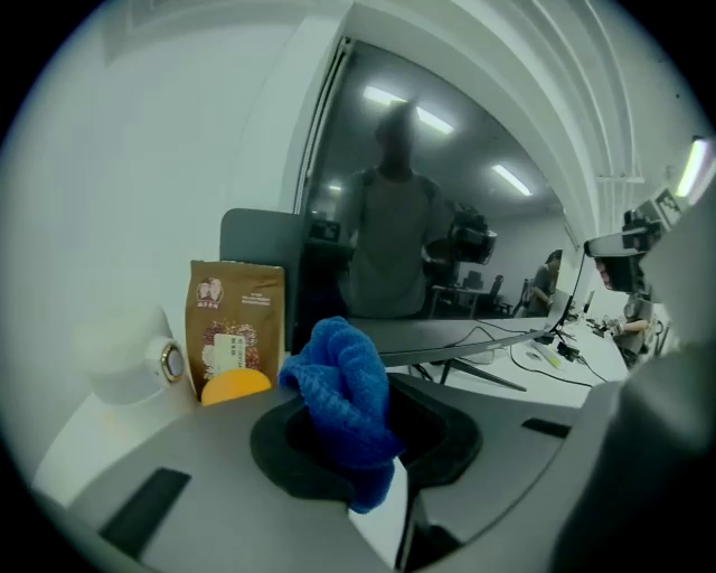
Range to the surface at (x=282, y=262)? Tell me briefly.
About 19.9 centimetres.
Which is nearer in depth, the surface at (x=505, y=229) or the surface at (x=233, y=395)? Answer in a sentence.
I'd say the surface at (x=233, y=395).
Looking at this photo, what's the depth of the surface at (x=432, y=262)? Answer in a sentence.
The camera is 17.0 centimetres from the surface at (x=432, y=262).
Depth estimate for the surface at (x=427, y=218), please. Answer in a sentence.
The surface at (x=427, y=218) sits about 15.5 centimetres away.
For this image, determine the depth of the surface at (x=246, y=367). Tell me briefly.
About 17.6 centimetres from the camera.
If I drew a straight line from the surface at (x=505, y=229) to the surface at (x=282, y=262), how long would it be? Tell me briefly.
About 31.0 centimetres apart.
